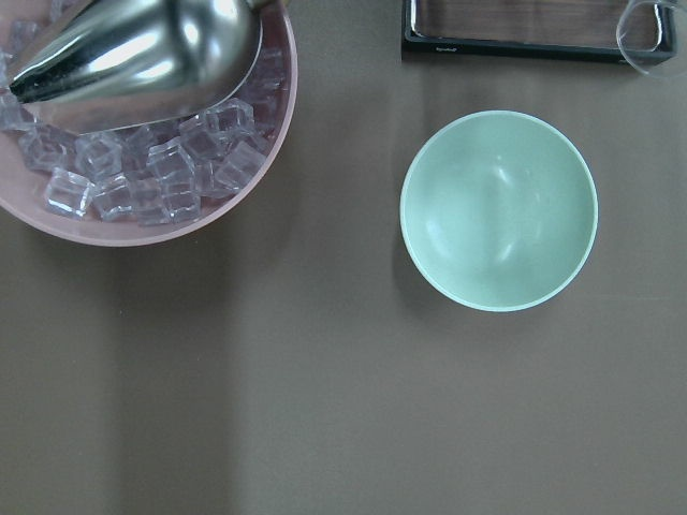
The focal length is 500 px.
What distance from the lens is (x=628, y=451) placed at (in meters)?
0.394

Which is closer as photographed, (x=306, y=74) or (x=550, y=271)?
(x=550, y=271)

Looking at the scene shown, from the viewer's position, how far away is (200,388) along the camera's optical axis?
0.372 meters

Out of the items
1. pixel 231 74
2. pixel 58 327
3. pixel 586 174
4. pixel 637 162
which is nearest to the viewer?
pixel 231 74

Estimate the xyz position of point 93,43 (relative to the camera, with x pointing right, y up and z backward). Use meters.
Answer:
(-0.137, 0.116, -0.270)

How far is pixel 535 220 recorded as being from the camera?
1.222 ft

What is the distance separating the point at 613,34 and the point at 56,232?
0.423 meters

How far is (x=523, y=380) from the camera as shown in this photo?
38.9 centimetres

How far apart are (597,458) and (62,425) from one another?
1.346ft

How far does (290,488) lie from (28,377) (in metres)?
0.210

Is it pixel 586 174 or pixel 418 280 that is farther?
pixel 418 280

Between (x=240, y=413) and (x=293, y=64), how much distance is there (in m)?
0.250

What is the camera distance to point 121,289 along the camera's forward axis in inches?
14.53

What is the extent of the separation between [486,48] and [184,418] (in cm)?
36.3

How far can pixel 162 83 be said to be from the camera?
280mm

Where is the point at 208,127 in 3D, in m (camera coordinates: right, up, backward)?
(-0.085, 0.080, -0.309)

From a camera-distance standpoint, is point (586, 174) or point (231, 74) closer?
point (231, 74)

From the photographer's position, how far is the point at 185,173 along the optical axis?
0.317 metres

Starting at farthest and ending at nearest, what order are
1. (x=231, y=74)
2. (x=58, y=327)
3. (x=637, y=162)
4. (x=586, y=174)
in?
(x=637, y=162) > (x=58, y=327) > (x=586, y=174) > (x=231, y=74)

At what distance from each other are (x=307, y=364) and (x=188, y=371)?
8.9 centimetres

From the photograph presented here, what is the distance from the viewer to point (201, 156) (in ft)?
1.030

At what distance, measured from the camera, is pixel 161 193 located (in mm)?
320

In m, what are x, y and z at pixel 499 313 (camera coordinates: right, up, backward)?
(0.121, -0.045, -0.389)
